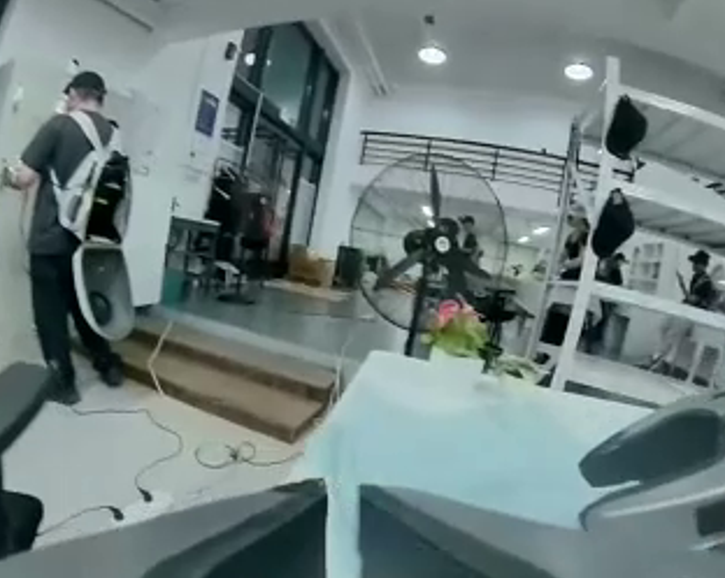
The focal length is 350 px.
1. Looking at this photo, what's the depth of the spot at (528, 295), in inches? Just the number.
97.1
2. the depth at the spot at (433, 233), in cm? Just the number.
148.1
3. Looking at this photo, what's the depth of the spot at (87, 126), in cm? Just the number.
138.6
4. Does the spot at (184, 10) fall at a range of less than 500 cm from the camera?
Yes.
